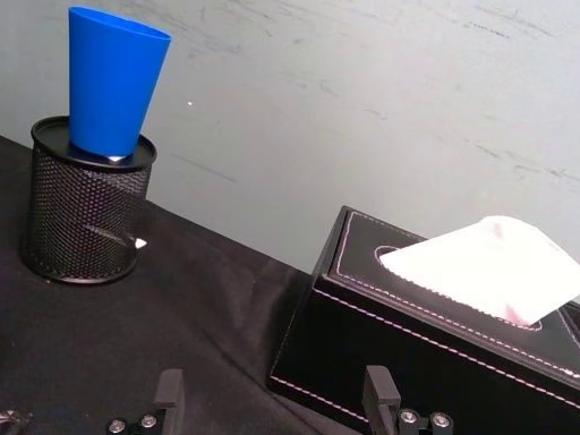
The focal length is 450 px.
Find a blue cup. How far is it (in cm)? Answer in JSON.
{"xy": [118, 53], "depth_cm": 25.7}
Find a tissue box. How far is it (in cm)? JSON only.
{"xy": [520, 390], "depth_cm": 24.5}
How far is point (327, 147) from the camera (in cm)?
64.6
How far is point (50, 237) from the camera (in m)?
0.30
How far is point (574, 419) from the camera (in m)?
0.24
